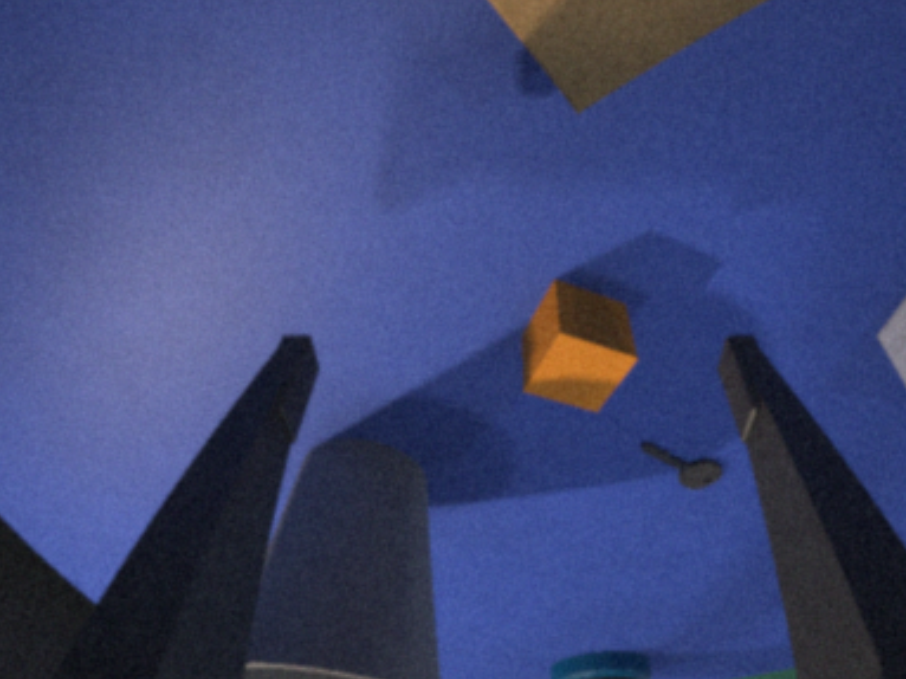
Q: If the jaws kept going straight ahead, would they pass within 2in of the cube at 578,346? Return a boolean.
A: true
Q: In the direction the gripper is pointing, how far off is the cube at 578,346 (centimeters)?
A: 3.4cm
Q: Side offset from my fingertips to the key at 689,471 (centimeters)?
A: 8.1cm to the right
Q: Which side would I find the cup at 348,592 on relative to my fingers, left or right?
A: left
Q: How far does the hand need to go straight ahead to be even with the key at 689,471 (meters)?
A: 0.065m
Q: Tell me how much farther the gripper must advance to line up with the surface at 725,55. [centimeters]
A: 6.0cm
